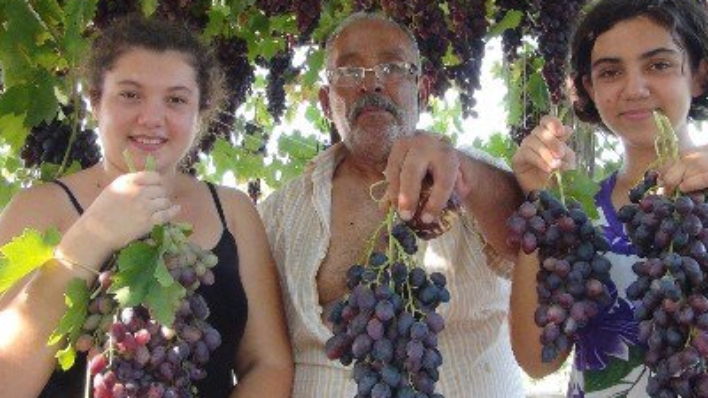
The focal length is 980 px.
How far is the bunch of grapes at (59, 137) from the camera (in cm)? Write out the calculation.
Opposite edges: (20, 148), (98, 148)
Real size ≈ 23.6 cm
Size in the image = 98 − 20 = 78 px
Depth = focal length × real size ÷ size in the image = 980 × 23.6 ÷ 78 = 296.5 cm
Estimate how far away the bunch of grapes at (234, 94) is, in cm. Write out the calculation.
Opposite edges: (222, 36), (207, 152)
Real size ≈ 41.1 cm
Size in the image = √((222 − 207)² + (152 − 36)²) = 117 px
Depth = focal length × real size ÷ size in the image = 980 × 41.1 ÷ 117 = 344.3 cm
